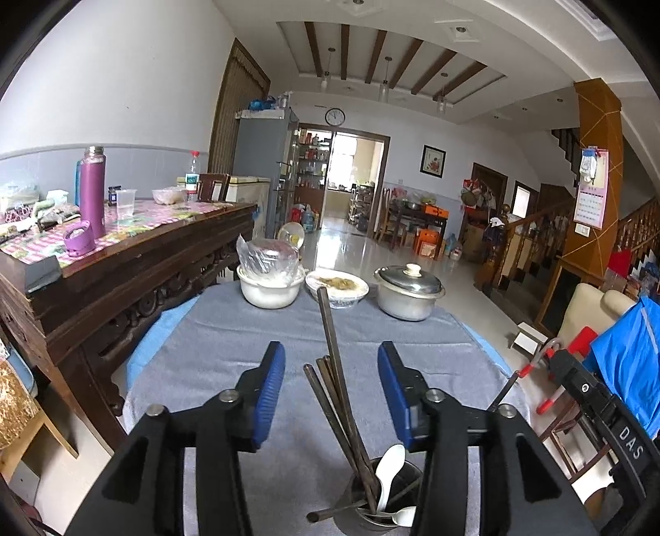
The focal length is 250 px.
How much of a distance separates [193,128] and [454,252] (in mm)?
4621

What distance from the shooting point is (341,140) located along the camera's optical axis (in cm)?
445.6

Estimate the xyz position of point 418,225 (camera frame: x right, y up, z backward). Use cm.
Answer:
(163.9, 105.1, -437.4)

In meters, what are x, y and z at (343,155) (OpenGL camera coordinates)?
(0.275, 2.546, -4.595)

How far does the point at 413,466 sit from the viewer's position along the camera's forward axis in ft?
0.648

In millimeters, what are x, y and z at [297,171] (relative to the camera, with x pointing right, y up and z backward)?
(-592, 2065, -4345)

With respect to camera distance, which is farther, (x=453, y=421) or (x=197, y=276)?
(x=197, y=276)

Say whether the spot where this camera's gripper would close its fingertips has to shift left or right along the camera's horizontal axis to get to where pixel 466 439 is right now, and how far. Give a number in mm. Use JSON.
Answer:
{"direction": "right", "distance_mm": 39}

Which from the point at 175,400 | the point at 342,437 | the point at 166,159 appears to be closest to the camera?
the point at 342,437

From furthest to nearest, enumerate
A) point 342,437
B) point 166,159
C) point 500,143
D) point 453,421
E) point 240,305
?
point 500,143, point 166,159, point 240,305, point 342,437, point 453,421

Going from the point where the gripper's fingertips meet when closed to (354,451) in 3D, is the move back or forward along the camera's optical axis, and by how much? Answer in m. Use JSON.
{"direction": "forward", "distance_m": 0.055}

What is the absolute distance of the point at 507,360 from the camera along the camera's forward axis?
155.5 cm

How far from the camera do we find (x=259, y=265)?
59.7 cm

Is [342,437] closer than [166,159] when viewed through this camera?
Yes

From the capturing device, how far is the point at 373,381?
1.491 feet

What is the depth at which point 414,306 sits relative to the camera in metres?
0.671

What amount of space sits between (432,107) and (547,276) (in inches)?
134.62

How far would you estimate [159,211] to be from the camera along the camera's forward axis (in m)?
0.667

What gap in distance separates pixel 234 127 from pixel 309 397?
10.709 feet

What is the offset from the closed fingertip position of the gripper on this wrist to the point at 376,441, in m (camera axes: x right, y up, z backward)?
(0.072, -0.206, -0.194)

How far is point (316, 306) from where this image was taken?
702mm

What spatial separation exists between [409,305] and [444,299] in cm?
211.5

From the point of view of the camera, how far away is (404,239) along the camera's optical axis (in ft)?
15.027

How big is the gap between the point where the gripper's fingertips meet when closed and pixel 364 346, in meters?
0.449

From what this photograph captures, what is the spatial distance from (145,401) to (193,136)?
2.368 meters

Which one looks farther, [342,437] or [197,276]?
[197,276]

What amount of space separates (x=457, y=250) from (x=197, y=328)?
4.839 meters
